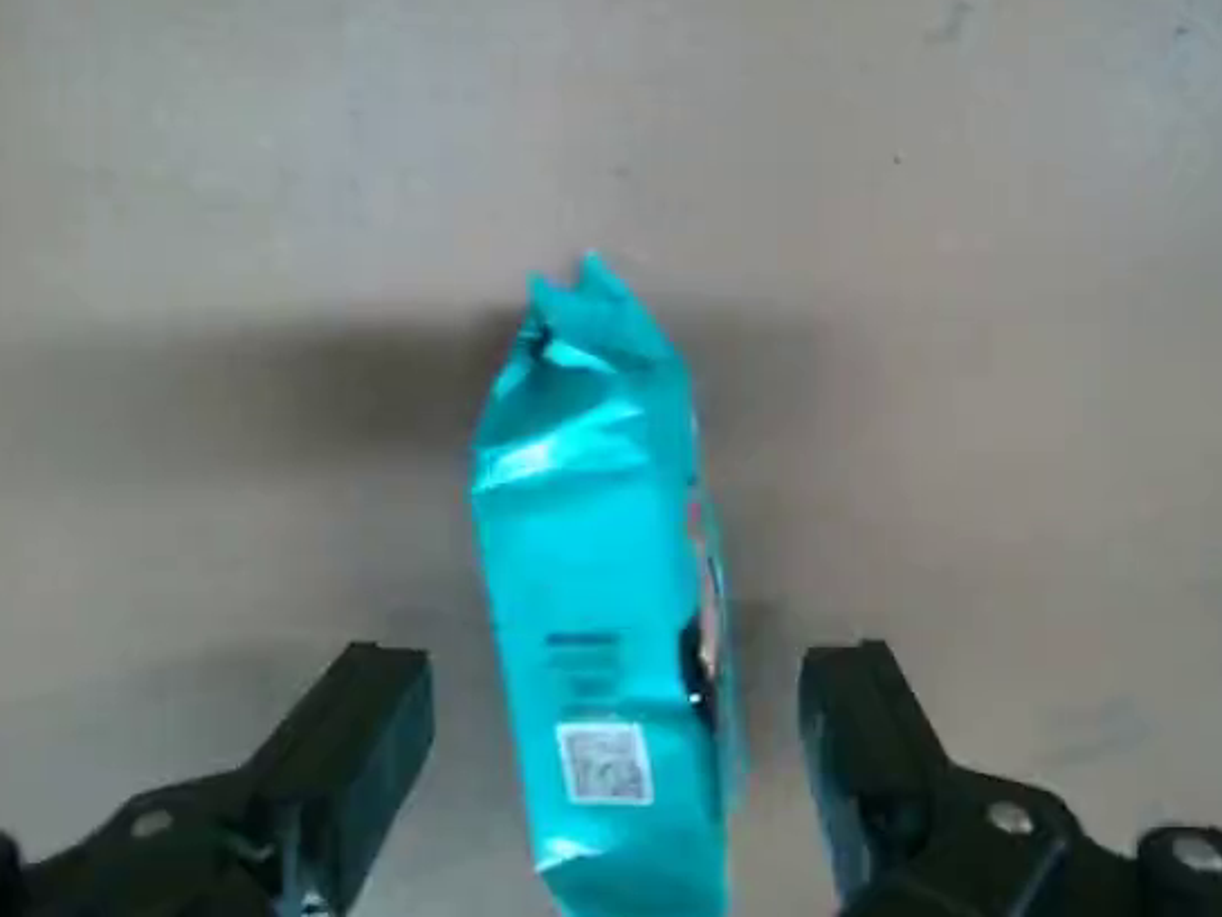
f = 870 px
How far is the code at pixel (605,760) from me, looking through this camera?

Approximately 14.7 cm.

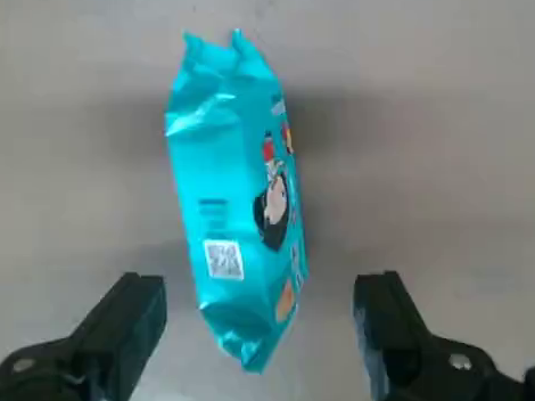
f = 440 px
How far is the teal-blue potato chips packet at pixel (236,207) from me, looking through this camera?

Approximately 15.9 cm.

